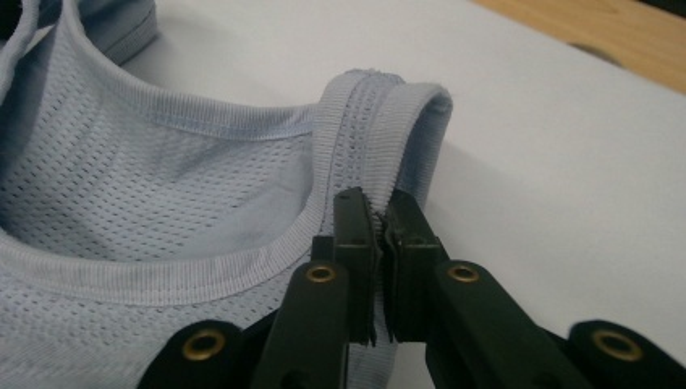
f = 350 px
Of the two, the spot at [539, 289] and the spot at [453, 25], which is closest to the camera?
The spot at [539, 289]

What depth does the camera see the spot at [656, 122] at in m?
0.161m

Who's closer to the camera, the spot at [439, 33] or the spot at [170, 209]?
The spot at [170, 209]

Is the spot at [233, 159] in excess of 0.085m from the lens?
Yes

